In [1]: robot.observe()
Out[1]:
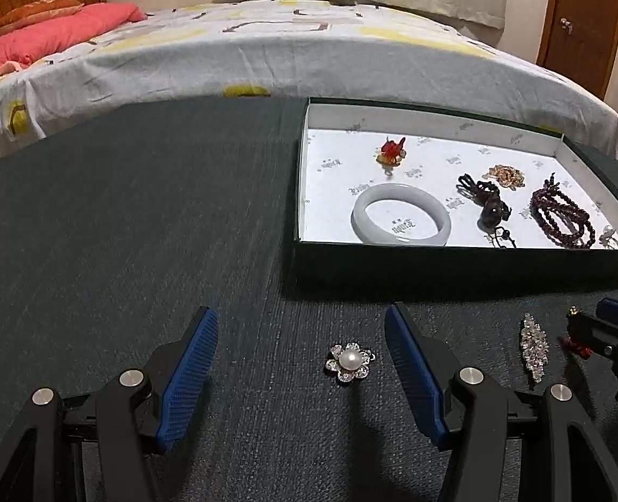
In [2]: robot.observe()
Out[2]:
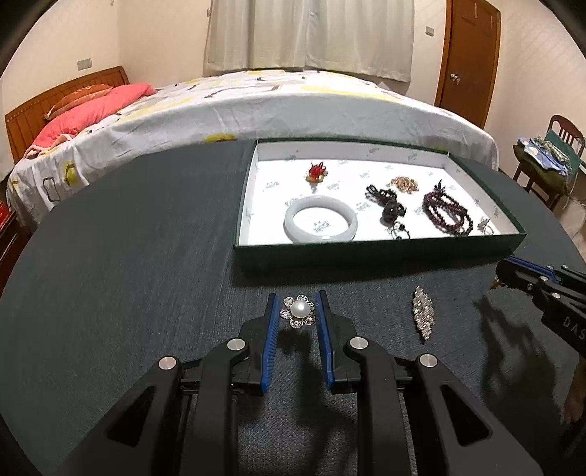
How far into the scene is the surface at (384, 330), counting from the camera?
14.1 cm.
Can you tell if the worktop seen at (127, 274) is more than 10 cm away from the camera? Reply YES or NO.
YES.
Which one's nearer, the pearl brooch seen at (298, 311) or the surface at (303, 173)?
The pearl brooch seen at (298, 311).
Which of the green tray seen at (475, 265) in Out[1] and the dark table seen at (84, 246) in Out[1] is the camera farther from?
The dark table.
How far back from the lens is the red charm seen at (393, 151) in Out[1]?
26.9 cm.
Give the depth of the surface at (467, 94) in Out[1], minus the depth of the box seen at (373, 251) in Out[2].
29.7 cm.
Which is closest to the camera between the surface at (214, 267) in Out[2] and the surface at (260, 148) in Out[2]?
The surface at (214, 267) in Out[2].
